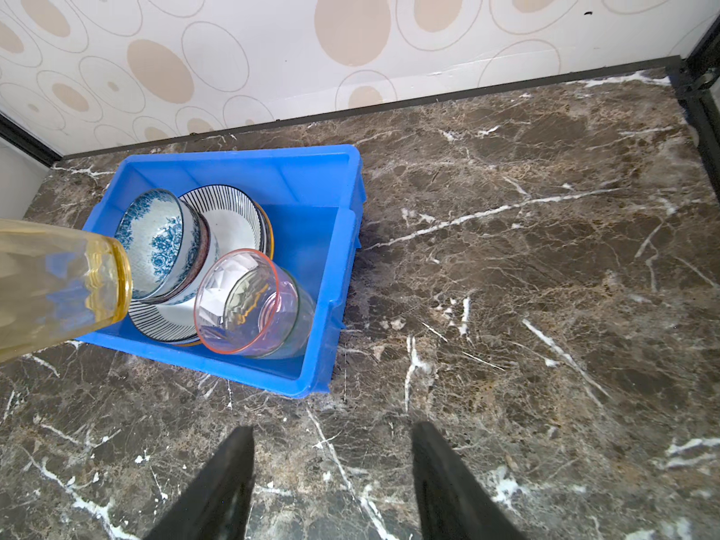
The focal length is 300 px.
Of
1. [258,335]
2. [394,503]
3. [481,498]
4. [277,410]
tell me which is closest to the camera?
[481,498]

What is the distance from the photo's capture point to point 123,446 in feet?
1.16

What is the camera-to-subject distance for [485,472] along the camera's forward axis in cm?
28.0

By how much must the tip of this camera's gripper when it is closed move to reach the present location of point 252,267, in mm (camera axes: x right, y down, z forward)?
(-83, -51, 157)

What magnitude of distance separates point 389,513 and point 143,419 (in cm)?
31.2

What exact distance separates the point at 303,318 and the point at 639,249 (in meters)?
0.34

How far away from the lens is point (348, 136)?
46.6 centimetres

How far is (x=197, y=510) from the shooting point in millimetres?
59

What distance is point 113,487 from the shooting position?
338mm

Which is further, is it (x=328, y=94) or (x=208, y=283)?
(x=328, y=94)

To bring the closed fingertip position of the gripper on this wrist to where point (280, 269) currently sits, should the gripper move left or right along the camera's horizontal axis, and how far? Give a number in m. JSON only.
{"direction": "left", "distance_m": 0.059}

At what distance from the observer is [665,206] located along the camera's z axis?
33.4 centimetres

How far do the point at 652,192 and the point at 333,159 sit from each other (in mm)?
335

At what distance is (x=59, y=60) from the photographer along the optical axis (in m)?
0.47

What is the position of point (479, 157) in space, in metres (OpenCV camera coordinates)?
(0.151, -0.135, 0.403)

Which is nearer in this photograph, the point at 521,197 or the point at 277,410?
the point at 277,410

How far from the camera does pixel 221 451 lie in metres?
0.08

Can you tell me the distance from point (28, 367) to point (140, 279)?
309 millimetres

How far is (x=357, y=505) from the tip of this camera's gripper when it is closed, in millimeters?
250

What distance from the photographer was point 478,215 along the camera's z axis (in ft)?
1.22

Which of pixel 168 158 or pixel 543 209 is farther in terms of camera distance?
pixel 168 158

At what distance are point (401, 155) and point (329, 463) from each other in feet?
1.21

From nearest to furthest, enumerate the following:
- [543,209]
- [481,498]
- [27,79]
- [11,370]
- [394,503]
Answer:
[481,498], [394,503], [543,209], [11,370], [27,79]

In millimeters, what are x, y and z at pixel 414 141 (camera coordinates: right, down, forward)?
(74, -170, 434)

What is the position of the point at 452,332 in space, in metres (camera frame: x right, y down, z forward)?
(0.095, 0.061, 0.329)

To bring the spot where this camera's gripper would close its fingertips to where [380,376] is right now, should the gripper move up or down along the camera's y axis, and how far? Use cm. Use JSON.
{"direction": "down", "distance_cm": 5.6}

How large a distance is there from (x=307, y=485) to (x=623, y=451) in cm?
27.6
